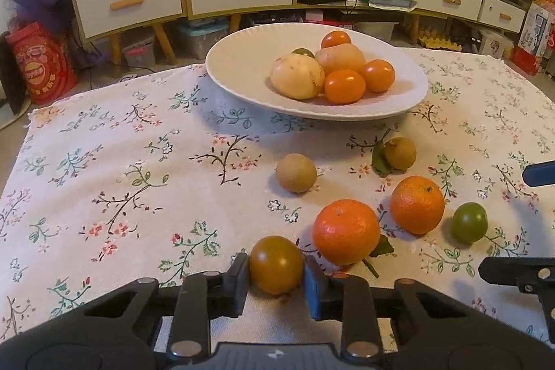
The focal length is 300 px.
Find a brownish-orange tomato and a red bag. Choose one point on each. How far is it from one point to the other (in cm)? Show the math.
Brownish-orange tomato: at (276, 267), depth ≈ 14.0 cm
Red bag: at (41, 66), depth ≈ 81.3 cm
Gap across the image ≈ 104.1 cm
Depth gap = 81.3 - 14.0 = 67.3 cm
Distance = √(gap across the image² + depth gap²) = √(104.1² + 67.3²) = 124.0 cm
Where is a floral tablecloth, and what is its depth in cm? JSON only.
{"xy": [123, 167], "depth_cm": 21.3}
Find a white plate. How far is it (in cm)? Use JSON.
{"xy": [243, 54], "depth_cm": 28.9}
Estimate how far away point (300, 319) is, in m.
0.149
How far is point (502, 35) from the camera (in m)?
1.193
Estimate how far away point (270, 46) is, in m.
0.310
